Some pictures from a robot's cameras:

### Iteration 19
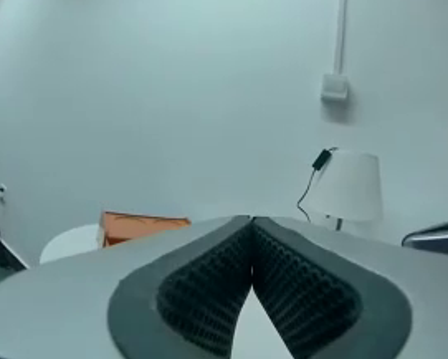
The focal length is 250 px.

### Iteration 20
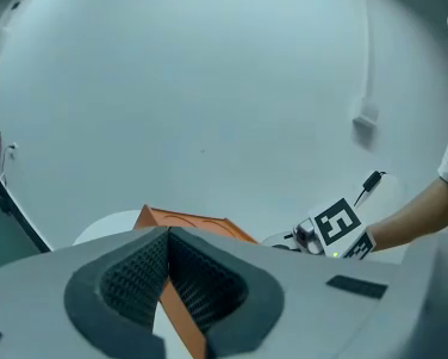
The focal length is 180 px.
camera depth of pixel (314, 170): 66.2 centimetres
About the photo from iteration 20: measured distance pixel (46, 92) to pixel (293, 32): 138.6 centimetres
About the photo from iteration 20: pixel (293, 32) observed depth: 62.0 centimetres
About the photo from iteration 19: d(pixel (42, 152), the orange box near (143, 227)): 103.3 centimetres
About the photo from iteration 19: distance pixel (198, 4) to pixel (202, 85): 40.7 centimetres
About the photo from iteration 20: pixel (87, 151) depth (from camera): 66.9 centimetres
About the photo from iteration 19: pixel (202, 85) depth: 94.0 centimetres
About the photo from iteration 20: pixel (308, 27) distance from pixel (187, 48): 54.5 centimetres
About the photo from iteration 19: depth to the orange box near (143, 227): 65.3 centimetres
